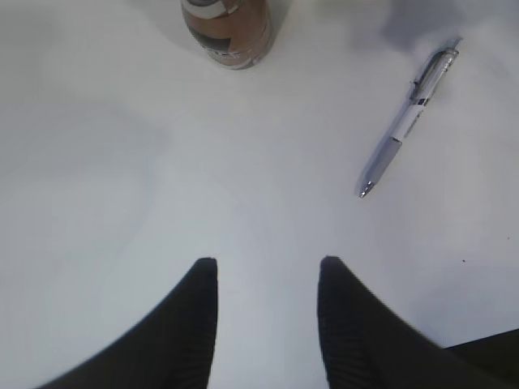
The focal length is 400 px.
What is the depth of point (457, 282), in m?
0.343
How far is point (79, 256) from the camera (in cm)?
37.1
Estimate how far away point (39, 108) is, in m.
0.362
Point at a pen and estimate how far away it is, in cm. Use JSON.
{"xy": [440, 62], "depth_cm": 32.1}
